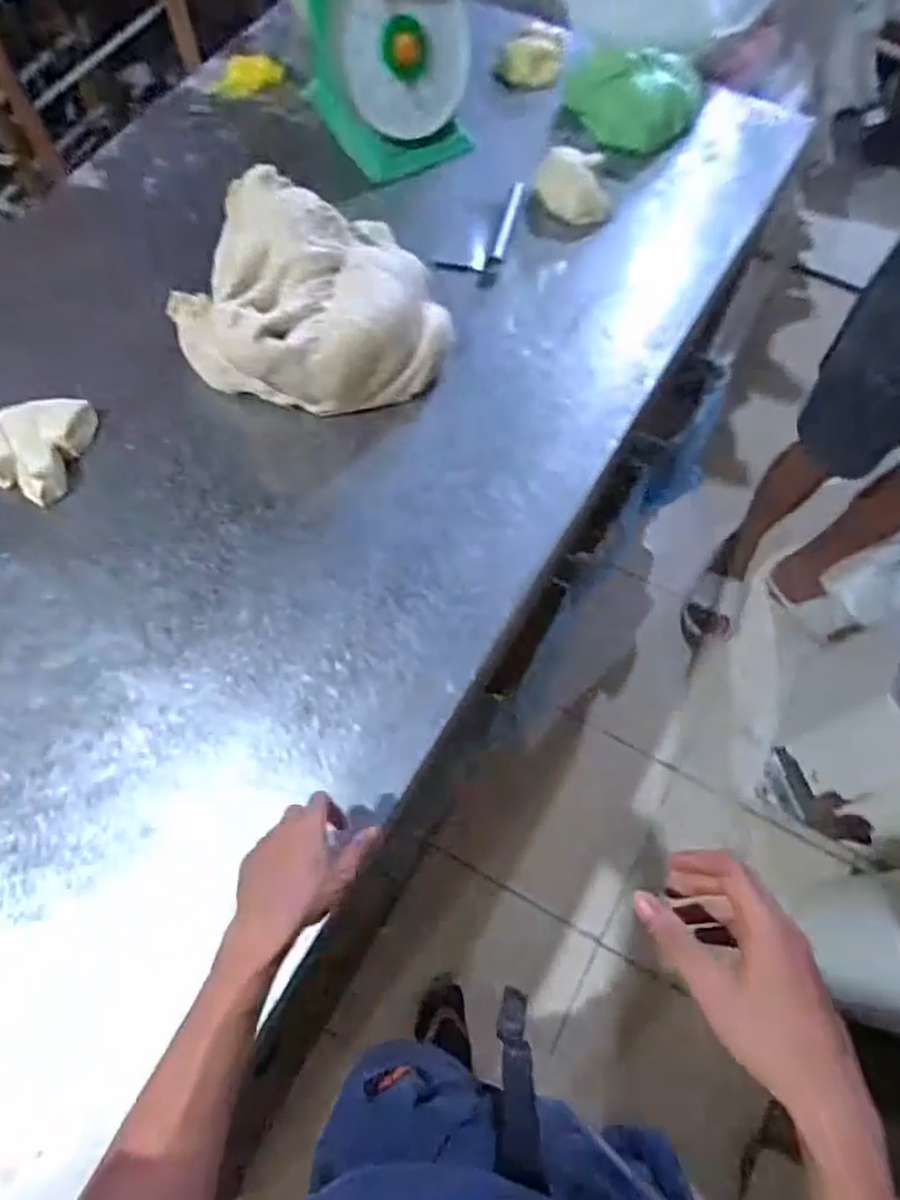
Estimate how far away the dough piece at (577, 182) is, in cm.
97.4
